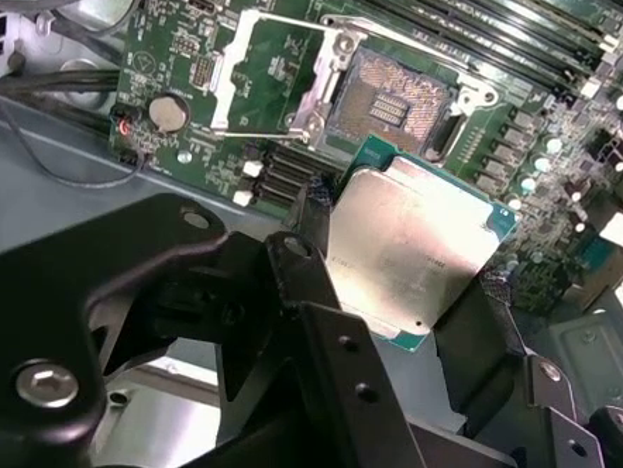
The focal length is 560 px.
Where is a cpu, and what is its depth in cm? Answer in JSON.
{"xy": [409, 245], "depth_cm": 14.5}
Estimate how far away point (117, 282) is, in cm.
8.2
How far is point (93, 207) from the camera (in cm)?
29.2
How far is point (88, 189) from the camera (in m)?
0.301
